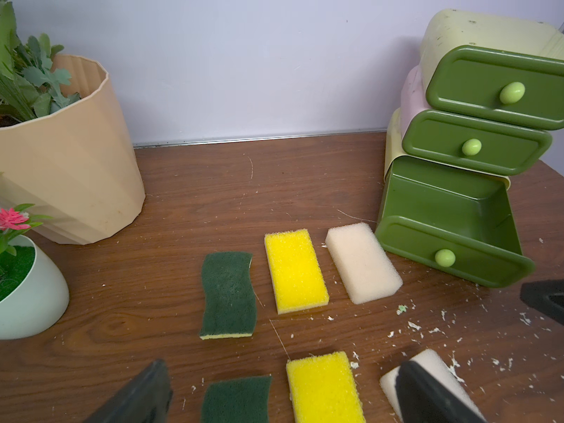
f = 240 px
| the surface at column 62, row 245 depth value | 14.0 inches |
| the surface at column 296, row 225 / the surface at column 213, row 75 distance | 13.0 inches |
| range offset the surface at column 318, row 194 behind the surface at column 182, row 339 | 7.3 inches |
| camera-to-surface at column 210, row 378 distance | 10.1 inches |
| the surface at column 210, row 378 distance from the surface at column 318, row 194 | 13.0 inches |
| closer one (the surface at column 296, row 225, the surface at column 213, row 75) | the surface at column 296, row 225 |
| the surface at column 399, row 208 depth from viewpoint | 17.5 inches |
